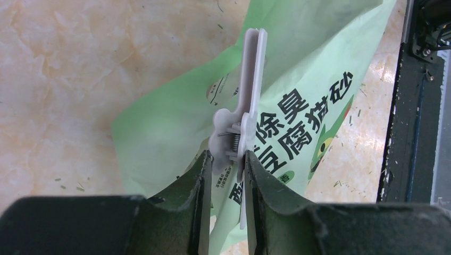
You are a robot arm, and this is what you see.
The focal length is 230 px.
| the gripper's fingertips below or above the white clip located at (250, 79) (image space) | Below. |
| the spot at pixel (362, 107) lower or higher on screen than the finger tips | Higher. |
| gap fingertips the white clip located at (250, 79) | 2.1 inches. |
